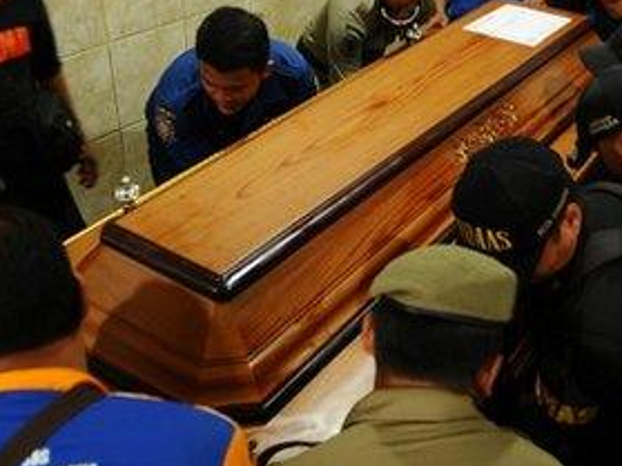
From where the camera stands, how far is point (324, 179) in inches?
69.5

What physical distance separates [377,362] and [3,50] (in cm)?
175

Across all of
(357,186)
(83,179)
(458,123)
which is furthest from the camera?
(83,179)

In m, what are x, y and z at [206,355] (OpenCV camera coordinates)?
(-0.20, 0.23, 1.41)

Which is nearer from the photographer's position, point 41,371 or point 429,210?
point 41,371

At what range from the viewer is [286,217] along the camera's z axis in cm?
162

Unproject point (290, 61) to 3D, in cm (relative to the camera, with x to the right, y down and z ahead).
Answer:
(-7, -60, 258)

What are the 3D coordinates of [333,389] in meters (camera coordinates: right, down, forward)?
(0.04, 0.31, 1.50)

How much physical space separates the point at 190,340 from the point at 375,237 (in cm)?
53

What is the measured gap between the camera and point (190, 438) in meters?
0.98

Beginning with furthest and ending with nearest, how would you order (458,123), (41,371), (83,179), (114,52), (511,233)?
(114,52)
(83,179)
(458,123)
(511,233)
(41,371)

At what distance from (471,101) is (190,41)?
5.83 ft

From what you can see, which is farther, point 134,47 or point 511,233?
point 134,47

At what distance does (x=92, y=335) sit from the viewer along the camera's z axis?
1.49 metres

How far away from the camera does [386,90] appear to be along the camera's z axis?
223 cm

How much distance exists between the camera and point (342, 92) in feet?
7.36

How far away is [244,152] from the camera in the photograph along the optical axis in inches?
74.7

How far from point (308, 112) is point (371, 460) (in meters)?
1.23

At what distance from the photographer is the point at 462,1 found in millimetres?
3746

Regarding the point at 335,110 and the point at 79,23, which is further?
the point at 79,23

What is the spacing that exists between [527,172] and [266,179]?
0.62 m

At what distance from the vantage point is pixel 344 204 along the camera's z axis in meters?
1.68

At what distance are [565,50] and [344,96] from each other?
94 centimetres
